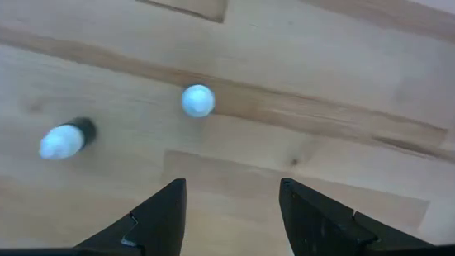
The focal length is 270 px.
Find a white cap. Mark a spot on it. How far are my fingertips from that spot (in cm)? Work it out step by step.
Where the fingertips would meet: at (239, 192), depth ≈ 10.9 cm
White cap: at (196, 96), depth ≈ 14.3 cm
Ahead = object depth - fingertip depth = 14.3 - 10.9 = 3.4 cm
Right of the fingertips ≈ -1.9 cm
Down from the fingertips ≈ -4.5 cm
Straight-line distance = √(ahead² + right² + down²) = √(3.4² + (-1.9)² + (-4.5)²) = 6.0 cm
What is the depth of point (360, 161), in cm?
20.2
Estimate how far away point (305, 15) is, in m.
0.170
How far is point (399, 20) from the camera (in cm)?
17.5
